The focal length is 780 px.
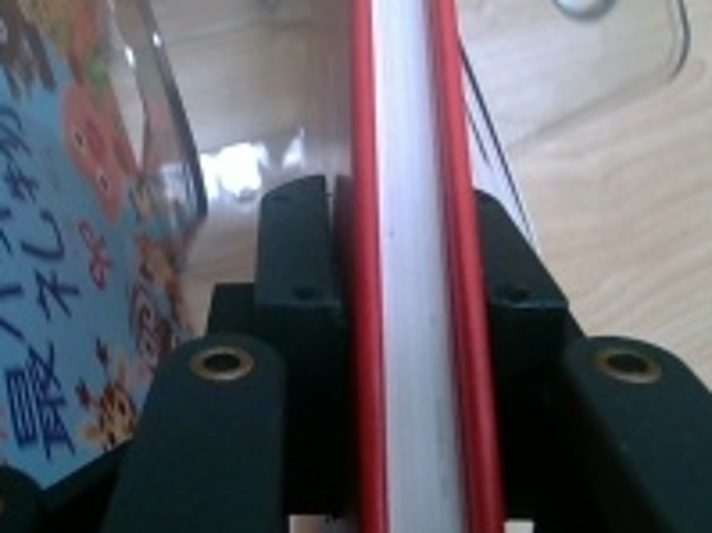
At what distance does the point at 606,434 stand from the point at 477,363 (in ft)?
0.05

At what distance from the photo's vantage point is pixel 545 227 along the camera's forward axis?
392mm

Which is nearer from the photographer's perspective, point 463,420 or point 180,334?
point 463,420

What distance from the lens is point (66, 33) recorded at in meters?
0.28

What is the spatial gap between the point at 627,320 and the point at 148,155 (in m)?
0.25

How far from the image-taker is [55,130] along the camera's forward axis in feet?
0.79

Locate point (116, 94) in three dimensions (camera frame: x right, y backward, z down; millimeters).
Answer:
(-105, -328, -75)

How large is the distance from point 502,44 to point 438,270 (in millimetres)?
341

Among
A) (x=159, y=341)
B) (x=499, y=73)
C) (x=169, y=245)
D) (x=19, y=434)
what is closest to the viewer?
(x=19, y=434)

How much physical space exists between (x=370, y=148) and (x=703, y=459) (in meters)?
0.04

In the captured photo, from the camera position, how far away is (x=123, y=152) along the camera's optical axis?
309 millimetres

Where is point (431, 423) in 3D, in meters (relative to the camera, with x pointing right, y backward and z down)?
(0.007, -0.079, 0.016)

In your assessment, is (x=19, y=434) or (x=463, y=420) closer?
(x=463, y=420)

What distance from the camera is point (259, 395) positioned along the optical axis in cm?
7.2

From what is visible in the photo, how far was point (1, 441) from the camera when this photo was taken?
159 mm

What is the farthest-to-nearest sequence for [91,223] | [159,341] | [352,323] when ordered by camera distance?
[159,341] > [91,223] > [352,323]

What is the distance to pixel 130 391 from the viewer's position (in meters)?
0.24

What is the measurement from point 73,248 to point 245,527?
7.38 inches

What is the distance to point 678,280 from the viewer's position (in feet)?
1.35

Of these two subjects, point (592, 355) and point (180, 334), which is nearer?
point (592, 355)

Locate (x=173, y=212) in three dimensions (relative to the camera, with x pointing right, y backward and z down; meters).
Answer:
(-0.083, -0.347, -0.024)

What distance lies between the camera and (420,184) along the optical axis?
0.290 ft

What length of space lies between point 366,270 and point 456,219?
11mm
